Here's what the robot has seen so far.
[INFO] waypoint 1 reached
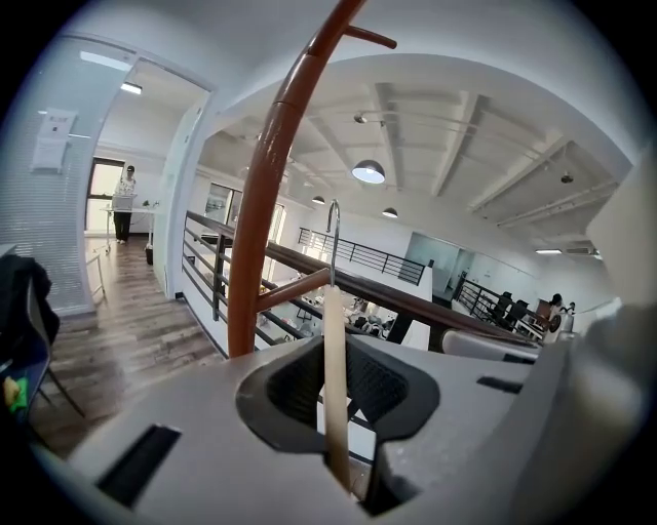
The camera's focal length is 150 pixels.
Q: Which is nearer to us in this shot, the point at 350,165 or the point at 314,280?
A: the point at 314,280
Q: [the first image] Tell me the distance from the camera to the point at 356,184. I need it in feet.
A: roughly 20 ft
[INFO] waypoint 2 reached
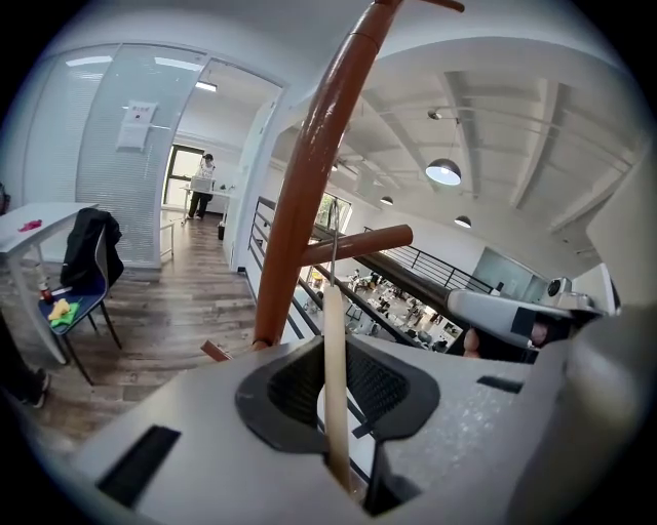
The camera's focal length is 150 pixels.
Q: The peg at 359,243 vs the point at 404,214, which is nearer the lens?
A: the peg at 359,243
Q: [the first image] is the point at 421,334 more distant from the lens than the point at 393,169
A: no
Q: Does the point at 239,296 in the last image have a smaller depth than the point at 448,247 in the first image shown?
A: yes
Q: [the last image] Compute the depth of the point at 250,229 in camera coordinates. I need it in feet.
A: roughly 6 ft
